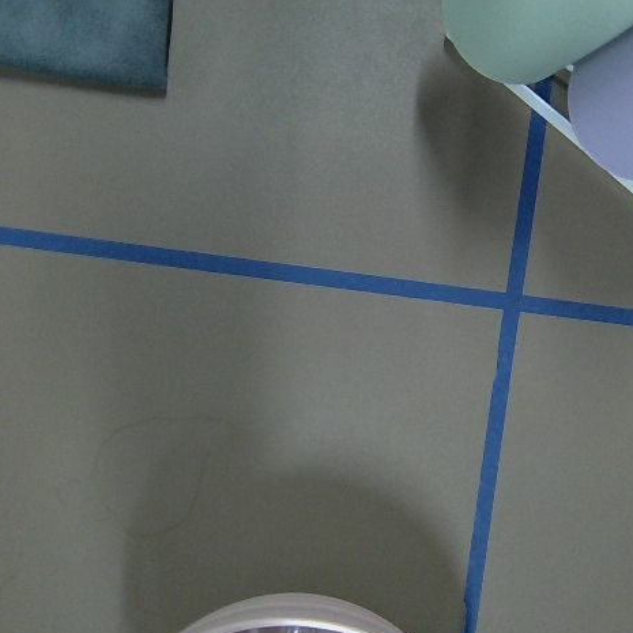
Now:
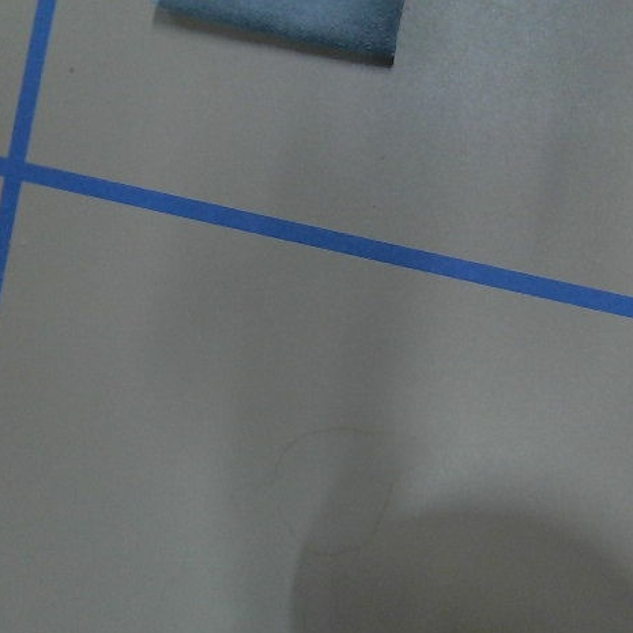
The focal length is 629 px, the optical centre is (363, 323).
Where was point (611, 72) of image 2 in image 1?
[352, 93]
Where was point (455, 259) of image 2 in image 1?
[239, 259]
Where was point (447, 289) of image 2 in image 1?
[235, 286]
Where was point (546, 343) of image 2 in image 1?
[325, 324]
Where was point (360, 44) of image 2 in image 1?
[133, 79]
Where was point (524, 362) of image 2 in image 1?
[308, 342]
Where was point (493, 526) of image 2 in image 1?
[298, 487]
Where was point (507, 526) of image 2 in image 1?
[309, 486]
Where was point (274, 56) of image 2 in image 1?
[59, 94]
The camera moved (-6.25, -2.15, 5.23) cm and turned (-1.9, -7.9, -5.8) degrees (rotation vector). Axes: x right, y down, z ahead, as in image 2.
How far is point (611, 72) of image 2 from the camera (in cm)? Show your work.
Match in image 1: (352, 93)
Lens distortion: small
Corrected for the turn = (352, 93) rotated by (1.9, 7.9, 5.8) degrees = (464, 71)
Parallax in x = 464 - 611 = -147 px
Pixels from centre = 464 - 363 = 101 px
Depth = (focal length · move right - pixels from centre · move ahead) / parallax = (629 · (-6.25) - 101 · 5.23) / (-147) = (-3931.25 - 528.23) / (-147) = -4459.48 / (-147) = 30.3 cm
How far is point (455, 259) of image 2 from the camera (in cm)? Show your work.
Match in image 1: (239, 259)
Lens distortion: small
Corrected for the turn = (239, 259) rotated by (1.9, 7.9, 5.8) degrees = (335, 231)
Parallax in x = 335 - 455 = -120 px
Pixels from centre = 335 - 363 = -28 px
Depth = (focal length · move right - pixels from centre · move ahead) / parallax = (629 · (-6.25) - (-28) · 5.23) / (-120) = (-3931.25 - (-146.44)) / (-120) = -3784.81 / (-120) = 31.5 cm
